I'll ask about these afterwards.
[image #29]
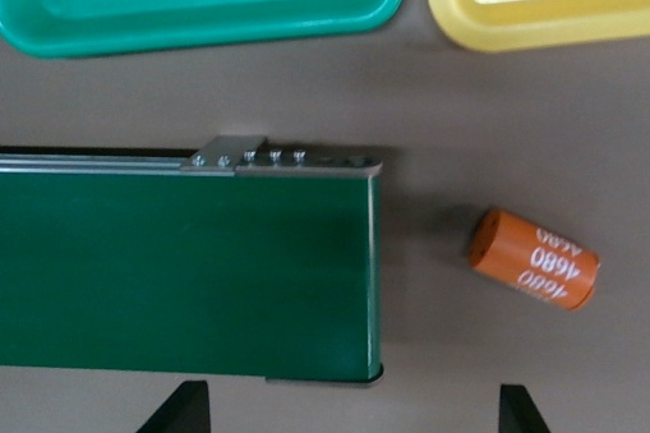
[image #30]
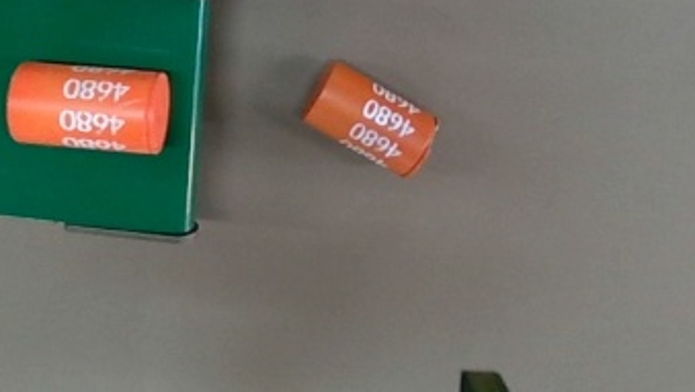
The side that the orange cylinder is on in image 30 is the left.
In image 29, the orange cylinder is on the right.
